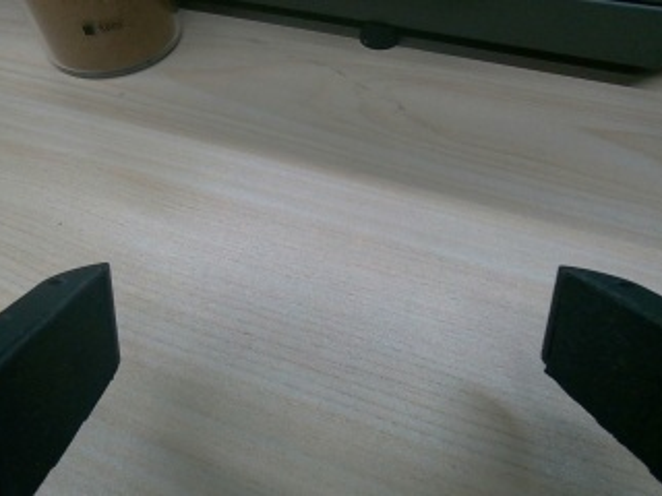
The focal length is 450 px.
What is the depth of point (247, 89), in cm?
23.6
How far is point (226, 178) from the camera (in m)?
0.198
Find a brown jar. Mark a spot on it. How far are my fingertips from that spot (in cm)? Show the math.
Where the fingertips would meet: pixel (322, 273), depth ≈ 11.2 cm
Brown jar: pixel (102, 36), depth ≈ 22.8 cm
Ahead = object depth - fingertip depth = 22.8 - 11.2 = 11.6 cm
Right of the fingertips ≈ -10.3 cm
Down from the fingertips ≈ -11.4 cm
Total distance = sqrt(ahead^2 + right^2 + down^2) = sqrt(11.6^2 + (-10.3)^2 + (-11.4)^2) = 19.3 cm
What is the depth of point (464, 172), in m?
0.195
